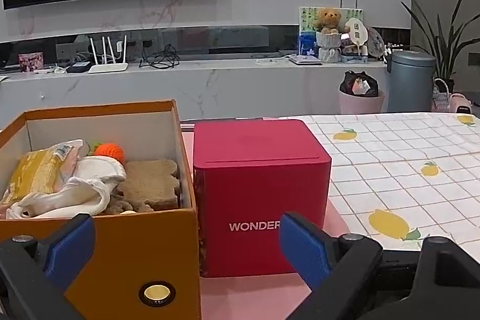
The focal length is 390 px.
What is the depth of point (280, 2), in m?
2.026
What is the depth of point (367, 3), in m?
2.022
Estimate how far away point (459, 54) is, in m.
2.116
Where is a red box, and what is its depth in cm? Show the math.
Location: (263, 196)
Edges: (195, 199), (328, 194)
Size in pixels = √((328 − 195)² + (199 − 194)²) = 133 px
Physical size ≈ 11.6 cm
Depth = focal length × physical size / size in pixels = 390 × 11.6 / 133 = 34.0 cm
